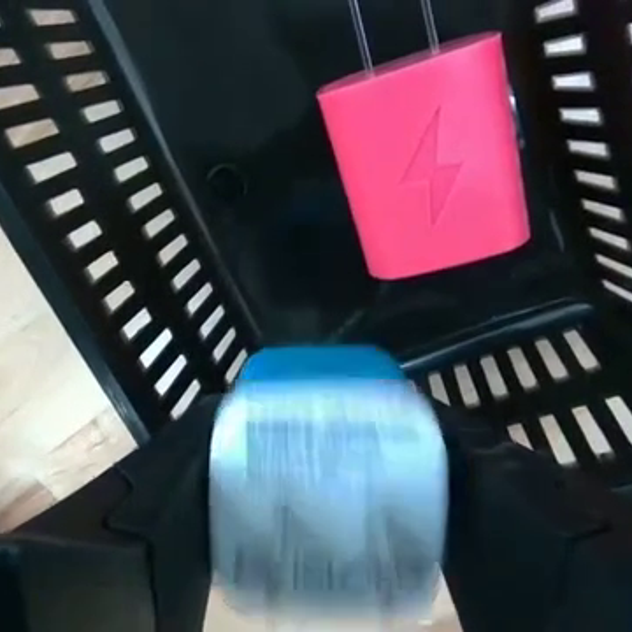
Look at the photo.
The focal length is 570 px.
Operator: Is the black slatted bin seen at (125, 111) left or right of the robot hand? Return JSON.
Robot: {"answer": "left"}
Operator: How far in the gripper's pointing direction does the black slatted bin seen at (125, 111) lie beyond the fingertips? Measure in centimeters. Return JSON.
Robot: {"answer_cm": 6}
